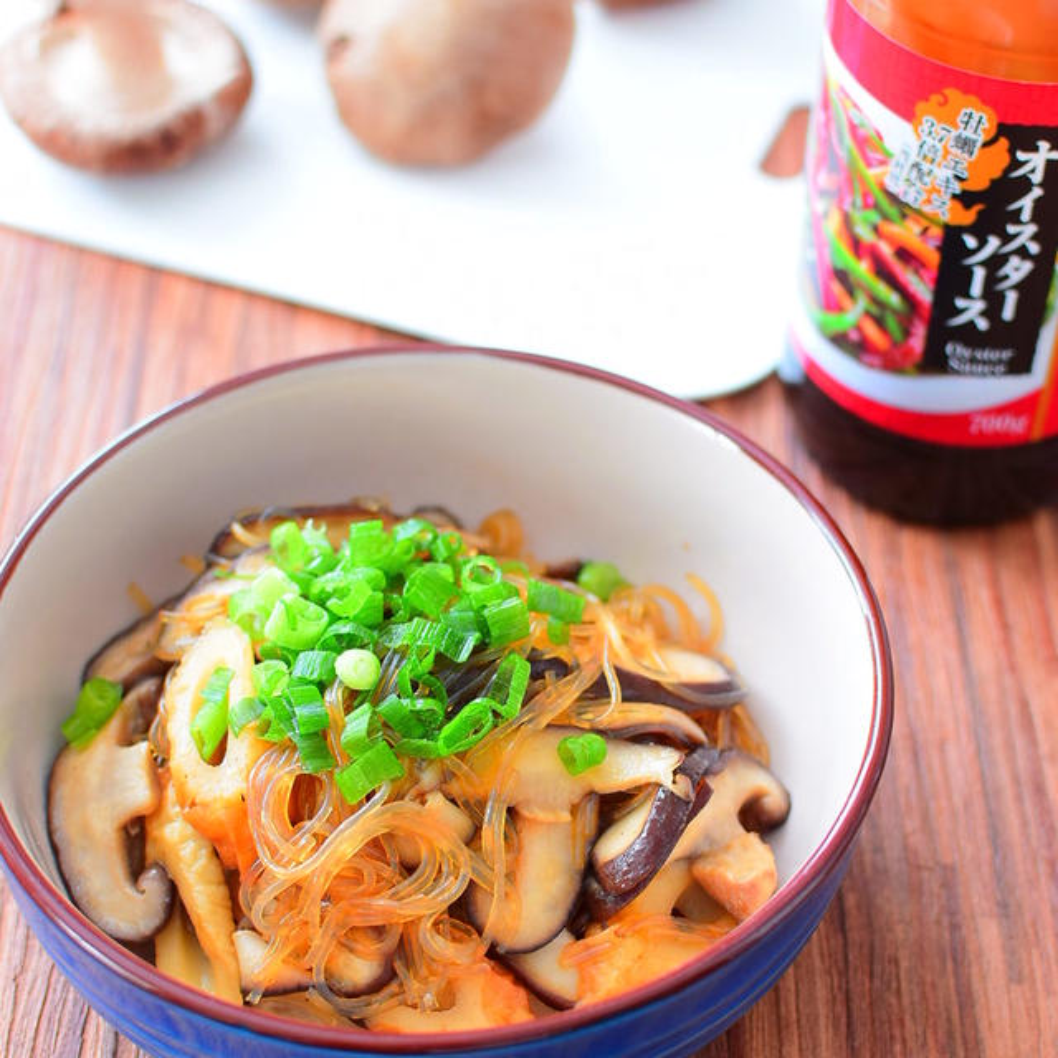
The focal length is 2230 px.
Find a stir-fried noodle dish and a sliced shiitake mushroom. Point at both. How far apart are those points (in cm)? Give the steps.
Stir-fried noodle dish: at (412, 776), depth ~ 35.3 cm
Sliced shiitake mushroom: at (101, 825), depth ~ 36.3 cm
Offset across the image ~ 5.2 cm
Depth offset = 36.3 - 35.3 = 1.0 cm
Distance = sqrt(offset across the image**2 + depth offset**2) = sqrt(5.2**2 + 1.0**2) = 5.3 cm
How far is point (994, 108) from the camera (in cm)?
38.8
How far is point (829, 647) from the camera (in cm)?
38.1
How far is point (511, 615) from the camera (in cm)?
36.3
